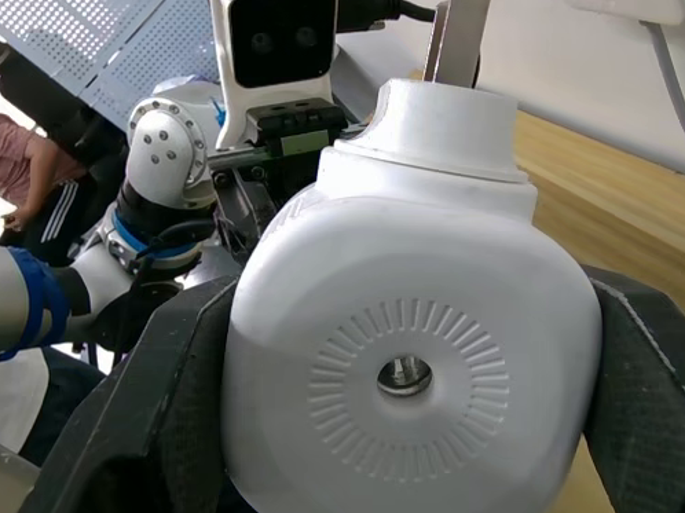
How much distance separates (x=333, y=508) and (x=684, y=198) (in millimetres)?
419

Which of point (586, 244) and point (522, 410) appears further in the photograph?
point (586, 244)

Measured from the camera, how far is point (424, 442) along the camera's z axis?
0.084 m

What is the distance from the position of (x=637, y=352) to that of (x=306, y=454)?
0.050m

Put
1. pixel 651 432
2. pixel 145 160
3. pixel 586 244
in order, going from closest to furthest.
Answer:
1. pixel 651 432
2. pixel 145 160
3. pixel 586 244

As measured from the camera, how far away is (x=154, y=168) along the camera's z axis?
317 millimetres

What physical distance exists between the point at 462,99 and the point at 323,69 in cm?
15.6

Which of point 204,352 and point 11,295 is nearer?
point 204,352

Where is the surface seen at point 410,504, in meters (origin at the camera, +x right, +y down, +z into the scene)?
(0.011, 0.039, 0.085)

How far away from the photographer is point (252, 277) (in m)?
0.079

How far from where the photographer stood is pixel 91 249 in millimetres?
373

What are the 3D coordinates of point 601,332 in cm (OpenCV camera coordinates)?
(4.0, 1.2, 8.2)

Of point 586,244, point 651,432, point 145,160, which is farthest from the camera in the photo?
point 586,244

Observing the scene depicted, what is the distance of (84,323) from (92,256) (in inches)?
1.80

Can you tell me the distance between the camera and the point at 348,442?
3.29 inches

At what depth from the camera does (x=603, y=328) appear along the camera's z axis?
82 mm

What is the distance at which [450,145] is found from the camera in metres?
0.080

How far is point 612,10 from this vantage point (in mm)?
292

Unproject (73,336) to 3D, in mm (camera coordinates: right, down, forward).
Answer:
(-183, 54, 371)

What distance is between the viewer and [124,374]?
68 millimetres

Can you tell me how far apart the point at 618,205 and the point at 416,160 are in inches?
16.34

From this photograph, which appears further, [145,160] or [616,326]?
[145,160]
